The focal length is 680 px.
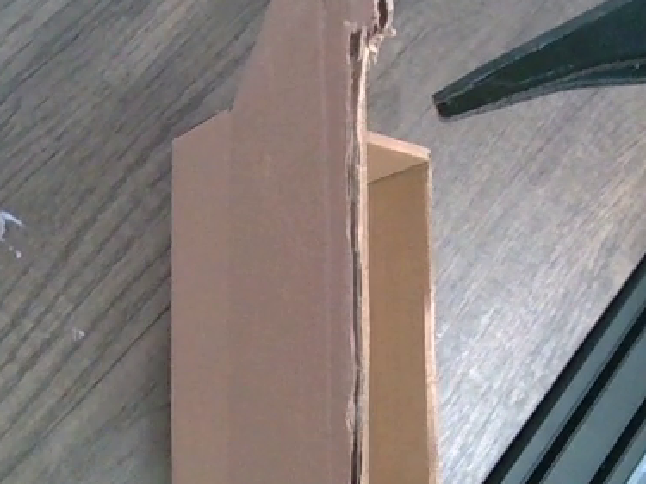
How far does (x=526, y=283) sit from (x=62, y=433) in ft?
0.803

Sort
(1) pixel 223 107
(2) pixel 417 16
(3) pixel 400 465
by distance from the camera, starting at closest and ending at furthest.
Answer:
1. (3) pixel 400 465
2. (1) pixel 223 107
3. (2) pixel 417 16

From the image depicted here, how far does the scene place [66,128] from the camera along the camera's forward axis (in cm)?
34.0

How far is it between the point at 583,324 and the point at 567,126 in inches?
4.45

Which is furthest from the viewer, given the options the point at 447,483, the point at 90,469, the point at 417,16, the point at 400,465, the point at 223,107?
the point at 417,16

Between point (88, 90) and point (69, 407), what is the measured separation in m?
0.155

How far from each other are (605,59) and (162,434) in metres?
0.260

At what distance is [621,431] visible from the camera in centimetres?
35.4

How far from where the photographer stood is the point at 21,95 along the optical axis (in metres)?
0.340

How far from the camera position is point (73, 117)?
1.120 ft

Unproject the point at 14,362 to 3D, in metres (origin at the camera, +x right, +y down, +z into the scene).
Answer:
(-0.142, 0.056, 0.314)

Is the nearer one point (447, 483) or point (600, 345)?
point (447, 483)

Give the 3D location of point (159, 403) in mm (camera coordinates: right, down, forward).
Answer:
(-78, 77, 320)

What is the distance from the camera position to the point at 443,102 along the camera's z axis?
14.7 cm

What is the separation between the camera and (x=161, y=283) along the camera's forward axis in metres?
0.331

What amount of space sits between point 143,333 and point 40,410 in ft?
0.190

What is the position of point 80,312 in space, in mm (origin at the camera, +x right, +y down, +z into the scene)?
(-115, 34, 323)

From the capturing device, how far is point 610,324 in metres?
0.362

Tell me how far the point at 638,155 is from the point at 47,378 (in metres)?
0.339

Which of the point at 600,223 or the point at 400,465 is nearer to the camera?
the point at 400,465

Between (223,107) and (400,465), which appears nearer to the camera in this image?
(400,465)

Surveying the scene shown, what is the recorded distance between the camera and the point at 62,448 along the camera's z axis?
1.015 feet

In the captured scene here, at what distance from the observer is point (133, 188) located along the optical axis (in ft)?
1.112
